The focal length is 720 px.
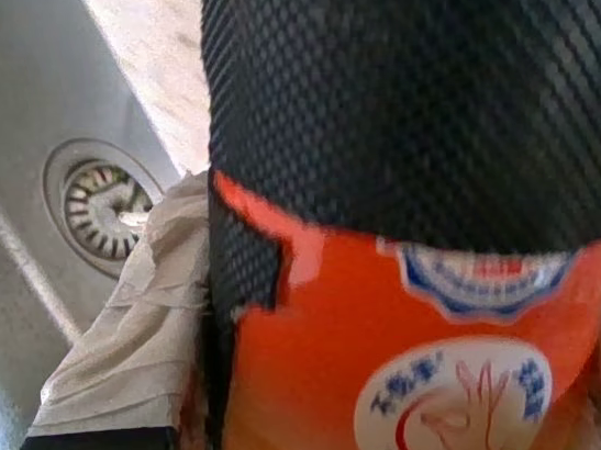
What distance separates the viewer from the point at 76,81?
1.576 feet

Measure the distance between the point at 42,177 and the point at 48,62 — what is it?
93 mm

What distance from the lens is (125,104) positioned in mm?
474

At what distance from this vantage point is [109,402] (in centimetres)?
9.0

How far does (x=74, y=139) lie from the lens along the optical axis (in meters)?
0.50

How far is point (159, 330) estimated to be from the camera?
3.97 inches

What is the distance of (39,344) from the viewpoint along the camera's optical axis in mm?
582

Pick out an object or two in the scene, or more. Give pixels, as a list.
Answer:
- orange detergent bottle (436, 352)

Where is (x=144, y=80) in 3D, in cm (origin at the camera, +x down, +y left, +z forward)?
(-4.0, 4.3, 19.6)

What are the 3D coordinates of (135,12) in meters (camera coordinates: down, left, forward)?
(-0.056, 0.043, 0.187)

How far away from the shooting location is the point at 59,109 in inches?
19.54

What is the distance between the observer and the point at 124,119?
47.9cm
